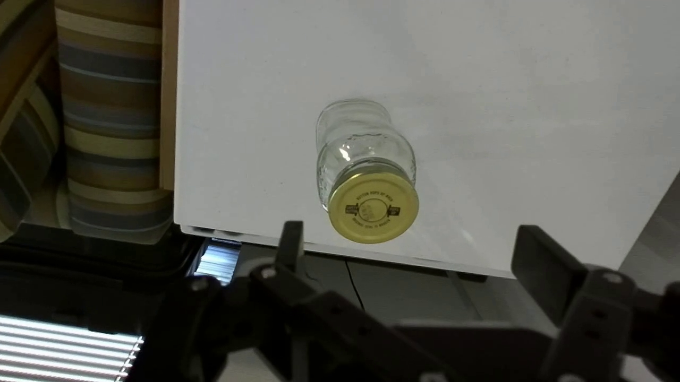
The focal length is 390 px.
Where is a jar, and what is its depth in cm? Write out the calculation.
Pixel: (367, 158)
Endpoints: (317, 174), (415, 167)
Span in pixels = √((415 - 317)² + (174 - 167)²) = 98 px
True span ≈ 7.8 cm
Distance = focal length · true span / span in pixels = 390 · 7.8 / 98 = 31.0 cm
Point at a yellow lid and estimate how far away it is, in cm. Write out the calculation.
Pixel: (374, 197)
Endpoints: (329, 215), (416, 194)
Span in pixels = √((416 - 329)² + (215 - 194)²) = 89 px
True span ≈ 6.4 cm
Distance = focal length · true span / span in pixels = 390 · 6.4 / 89 = 28.0 cm
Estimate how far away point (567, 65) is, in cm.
41.6
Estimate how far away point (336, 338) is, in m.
0.082
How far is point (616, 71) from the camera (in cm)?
42.0
